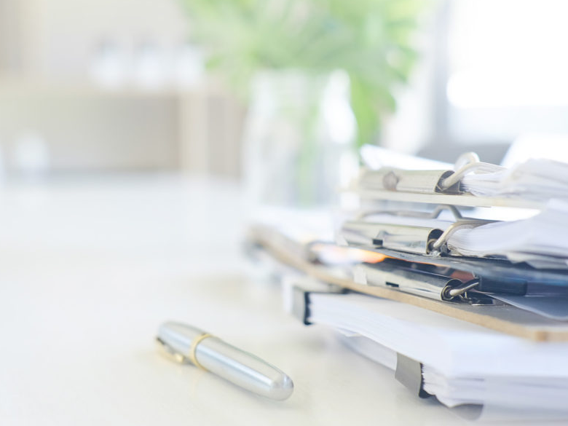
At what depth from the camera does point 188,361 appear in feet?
1.44

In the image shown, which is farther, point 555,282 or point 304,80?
point 304,80

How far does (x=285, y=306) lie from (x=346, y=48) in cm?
44

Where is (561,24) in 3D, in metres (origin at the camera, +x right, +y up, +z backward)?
(0.52, 0.35, -1.42)

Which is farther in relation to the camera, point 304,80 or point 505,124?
point 505,124

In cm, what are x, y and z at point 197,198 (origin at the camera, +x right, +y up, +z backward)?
(-25, 4, -211)

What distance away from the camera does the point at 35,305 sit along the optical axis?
0.65 metres

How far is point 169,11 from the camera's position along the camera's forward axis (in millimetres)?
3604

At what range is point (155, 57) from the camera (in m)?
3.50

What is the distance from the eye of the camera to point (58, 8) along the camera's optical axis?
341 cm

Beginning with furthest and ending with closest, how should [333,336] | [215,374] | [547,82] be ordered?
[547,82] > [333,336] > [215,374]

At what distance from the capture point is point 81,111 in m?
3.75

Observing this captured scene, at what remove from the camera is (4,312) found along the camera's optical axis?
0.62 metres

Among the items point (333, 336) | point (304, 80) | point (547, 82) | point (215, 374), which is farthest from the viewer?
point (547, 82)

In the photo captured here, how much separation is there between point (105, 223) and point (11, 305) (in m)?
0.81

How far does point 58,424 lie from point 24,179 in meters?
3.43

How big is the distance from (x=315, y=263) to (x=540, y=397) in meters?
0.24

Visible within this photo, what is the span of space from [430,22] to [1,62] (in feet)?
8.28

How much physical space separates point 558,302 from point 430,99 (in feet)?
4.90

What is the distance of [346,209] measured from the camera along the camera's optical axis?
532 mm

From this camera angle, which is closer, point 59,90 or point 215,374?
point 215,374

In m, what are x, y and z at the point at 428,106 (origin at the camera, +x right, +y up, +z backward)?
(0.34, 0.25, -1.79)

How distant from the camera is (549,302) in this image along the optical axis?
1.12 feet
